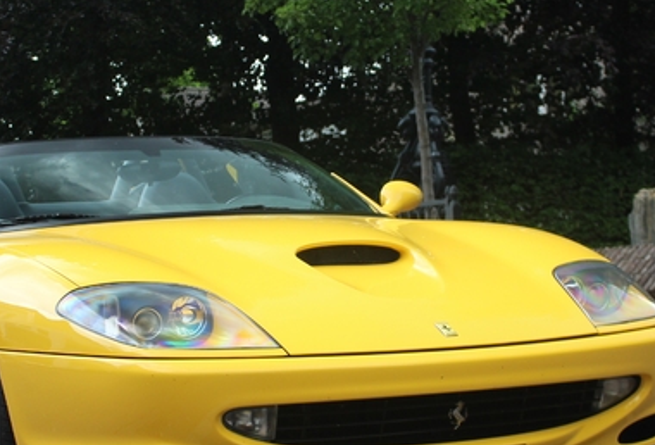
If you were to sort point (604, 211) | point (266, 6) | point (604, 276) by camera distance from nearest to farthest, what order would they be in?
point (604, 276) < point (266, 6) < point (604, 211)

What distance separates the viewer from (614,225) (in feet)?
82.8

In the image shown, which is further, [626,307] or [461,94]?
[461,94]

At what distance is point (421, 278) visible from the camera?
190 inches

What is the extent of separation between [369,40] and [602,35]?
382 inches

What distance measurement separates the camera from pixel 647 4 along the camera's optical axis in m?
25.4

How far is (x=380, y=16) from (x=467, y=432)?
1268 centimetres

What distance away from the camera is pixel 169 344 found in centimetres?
427

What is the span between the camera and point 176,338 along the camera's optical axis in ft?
14.1

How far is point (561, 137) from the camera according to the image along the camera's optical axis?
26920mm

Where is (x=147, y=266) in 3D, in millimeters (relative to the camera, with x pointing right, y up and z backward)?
(-541, -132, -4583)

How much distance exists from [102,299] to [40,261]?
427 mm

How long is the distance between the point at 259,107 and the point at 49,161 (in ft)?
74.1

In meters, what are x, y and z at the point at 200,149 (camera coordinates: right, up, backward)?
(-0.52, 0.30, -6.25)

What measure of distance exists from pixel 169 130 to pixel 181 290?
80.4 feet

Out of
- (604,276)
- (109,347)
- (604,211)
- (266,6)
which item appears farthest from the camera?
(604,211)

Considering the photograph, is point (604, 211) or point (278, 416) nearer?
point (278, 416)

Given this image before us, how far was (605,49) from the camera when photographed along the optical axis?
81.8ft

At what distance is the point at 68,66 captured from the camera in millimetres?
25670

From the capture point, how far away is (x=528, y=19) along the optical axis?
26.3 meters

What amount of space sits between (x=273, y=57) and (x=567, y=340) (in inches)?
938

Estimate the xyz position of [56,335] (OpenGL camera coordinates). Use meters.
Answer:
(-0.79, -0.33, -4.45)

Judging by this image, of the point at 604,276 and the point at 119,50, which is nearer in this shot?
the point at 604,276
